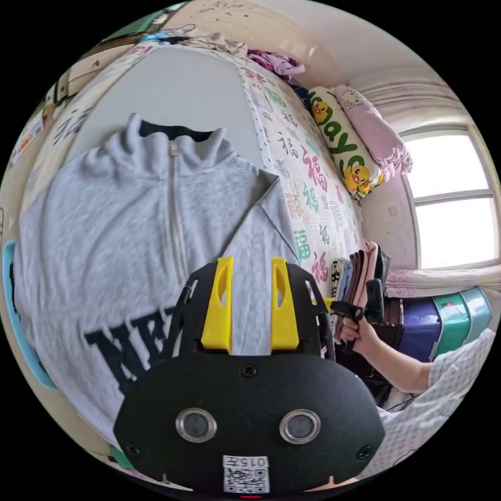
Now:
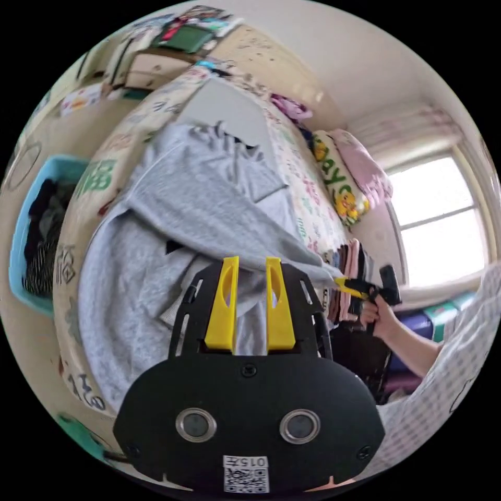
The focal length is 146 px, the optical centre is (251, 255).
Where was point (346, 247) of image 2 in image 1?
[361, 254]
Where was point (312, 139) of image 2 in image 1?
[309, 97]
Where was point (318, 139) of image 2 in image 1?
[317, 96]
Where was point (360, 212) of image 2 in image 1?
[373, 185]
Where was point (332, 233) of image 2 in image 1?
[342, 222]
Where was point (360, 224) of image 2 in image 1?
[371, 197]
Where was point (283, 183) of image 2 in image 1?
[273, 180]
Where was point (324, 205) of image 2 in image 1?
[332, 185]
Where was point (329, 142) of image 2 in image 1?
[331, 100]
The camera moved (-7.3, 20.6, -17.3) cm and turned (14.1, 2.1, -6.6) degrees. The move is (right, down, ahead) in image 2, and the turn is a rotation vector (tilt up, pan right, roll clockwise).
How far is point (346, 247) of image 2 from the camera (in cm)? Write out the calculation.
Match in image 1: (361, 254)
Lens distortion: too large to triangulate
Estimated depth ≈ 64.3 cm
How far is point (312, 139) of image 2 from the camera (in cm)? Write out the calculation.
Match in image 1: (309, 97)
Lens distortion: too large to triangulate
Estimated depth ≈ 116.9 cm
